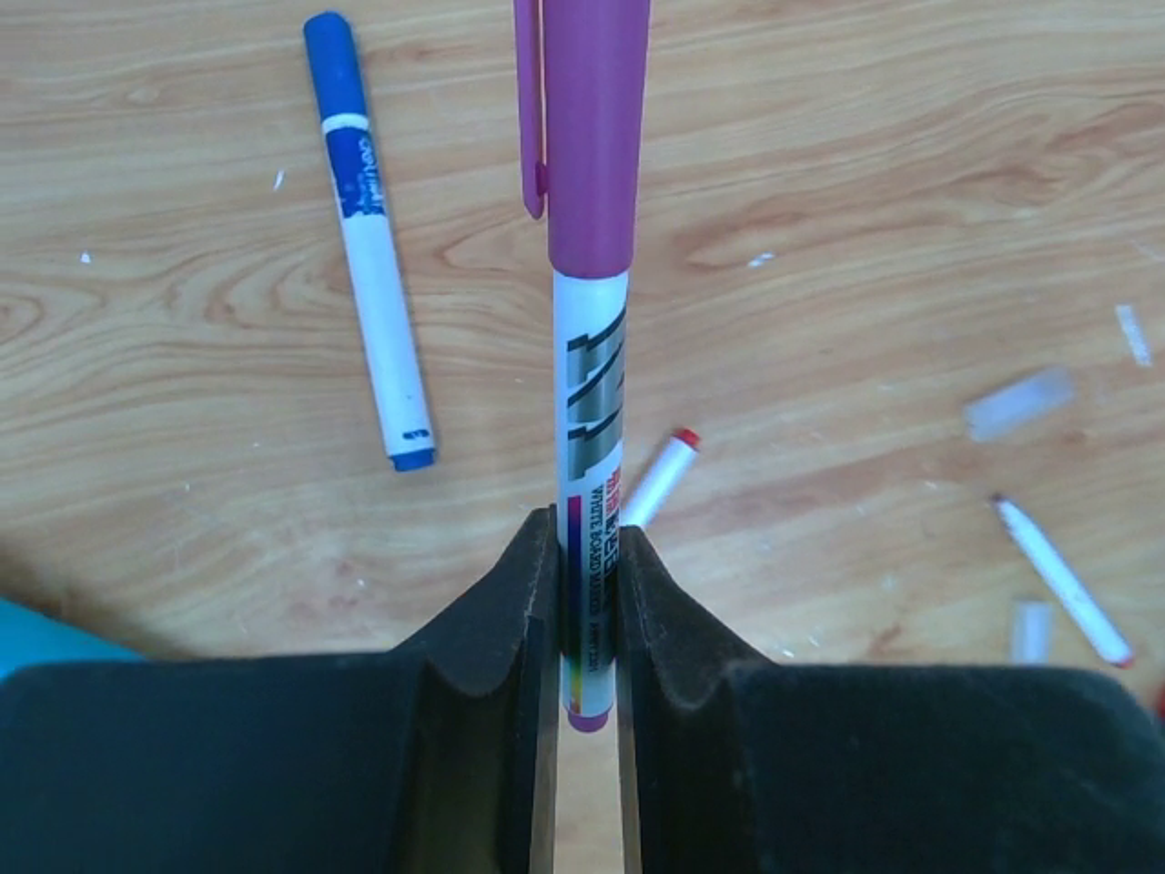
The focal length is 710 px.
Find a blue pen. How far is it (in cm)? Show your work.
Pixel: (383, 310)
Endpoints: (345, 246), (391, 236)
Size in the image = √((391 - 345)² + (246 - 236)²) = 47 px
Physical size ≈ 1.5 cm
Depth = focal length × physical size / size in the image = 710 × 1.5 / 47 = 22.7 cm
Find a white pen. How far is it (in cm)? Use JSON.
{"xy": [1025, 532], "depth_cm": 26.3}
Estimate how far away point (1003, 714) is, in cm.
3.2
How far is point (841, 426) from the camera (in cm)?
25.9
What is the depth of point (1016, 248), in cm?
26.8
